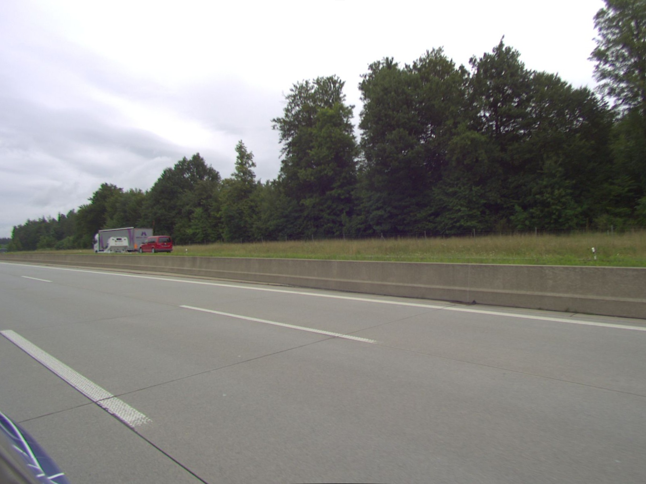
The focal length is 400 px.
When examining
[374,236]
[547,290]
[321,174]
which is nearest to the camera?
[547,290]

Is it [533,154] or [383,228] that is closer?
[533,154]

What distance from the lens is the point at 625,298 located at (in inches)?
308

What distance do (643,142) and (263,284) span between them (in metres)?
41.0

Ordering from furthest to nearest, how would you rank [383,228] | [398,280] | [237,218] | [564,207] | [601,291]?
[237,218]
[383,228]
[564,207]
[398,280]
[601,291]

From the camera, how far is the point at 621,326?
6.76 metres

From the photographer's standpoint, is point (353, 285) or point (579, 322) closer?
point (579, 322)

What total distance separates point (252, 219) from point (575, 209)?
2232 inches

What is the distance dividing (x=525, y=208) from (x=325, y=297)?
141ft

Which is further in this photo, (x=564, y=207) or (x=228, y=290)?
(x=564, y=207)

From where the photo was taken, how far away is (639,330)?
250 inches

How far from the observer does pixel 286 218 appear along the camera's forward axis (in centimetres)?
6832

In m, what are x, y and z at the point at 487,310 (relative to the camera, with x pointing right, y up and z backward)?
(3.54, -1.45, -8.54)

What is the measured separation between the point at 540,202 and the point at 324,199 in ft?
107

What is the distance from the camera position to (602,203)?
128 ft

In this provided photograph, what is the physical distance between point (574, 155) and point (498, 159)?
9377 mm

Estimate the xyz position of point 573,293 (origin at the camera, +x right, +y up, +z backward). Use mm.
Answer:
(5469, -1100, -8527)

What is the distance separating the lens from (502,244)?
31.7 metres

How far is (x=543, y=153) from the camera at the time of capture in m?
42.6

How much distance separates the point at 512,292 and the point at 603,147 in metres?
41.4

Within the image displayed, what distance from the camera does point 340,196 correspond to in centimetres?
6243

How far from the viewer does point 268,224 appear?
7381 cm

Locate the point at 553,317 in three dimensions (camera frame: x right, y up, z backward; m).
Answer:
(4.45, -1.43, -7.59)
